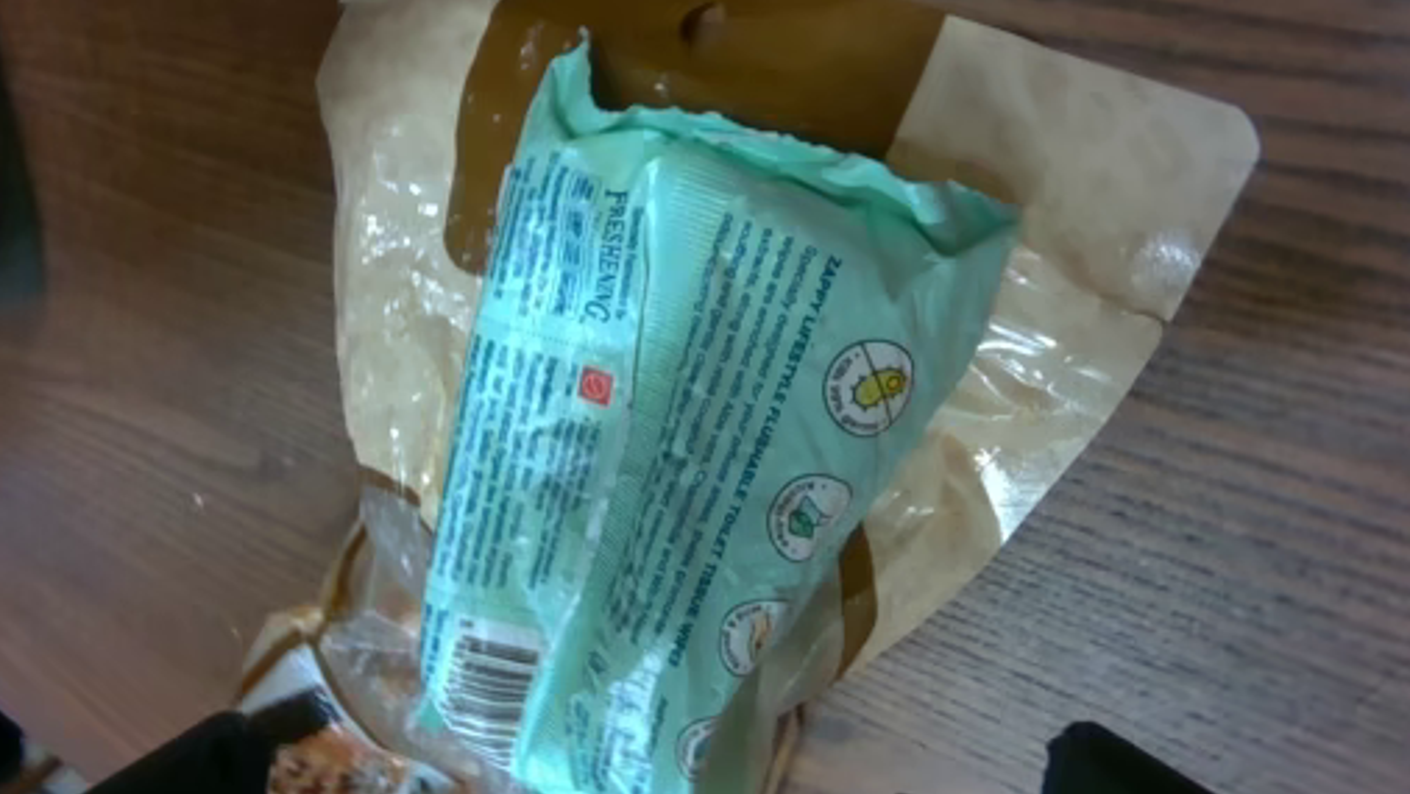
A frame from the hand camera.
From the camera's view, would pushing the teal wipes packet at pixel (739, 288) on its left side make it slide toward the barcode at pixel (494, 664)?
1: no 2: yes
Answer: 1
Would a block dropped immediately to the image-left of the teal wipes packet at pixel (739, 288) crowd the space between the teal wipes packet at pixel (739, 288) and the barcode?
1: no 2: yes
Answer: 2
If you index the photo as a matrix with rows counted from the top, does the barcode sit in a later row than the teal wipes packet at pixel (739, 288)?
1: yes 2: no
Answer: 1
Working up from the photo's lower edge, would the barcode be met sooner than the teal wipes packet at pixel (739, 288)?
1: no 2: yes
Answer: 2
